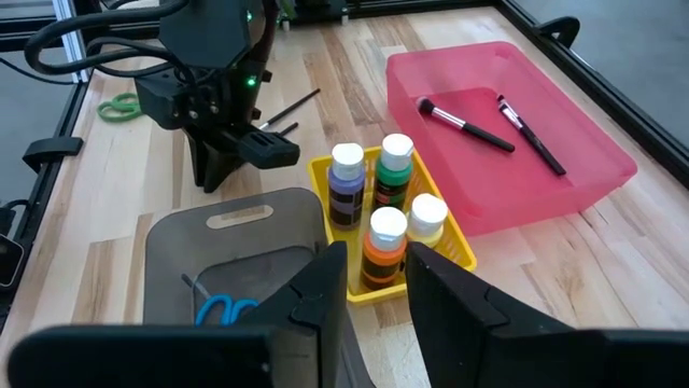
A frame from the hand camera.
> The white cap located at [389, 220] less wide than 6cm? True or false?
true
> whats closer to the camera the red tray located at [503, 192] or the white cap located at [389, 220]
Looks like the white cap.
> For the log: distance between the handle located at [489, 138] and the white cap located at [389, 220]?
My estimate is 259mm.
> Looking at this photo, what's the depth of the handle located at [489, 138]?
Its depth is about 446mm.
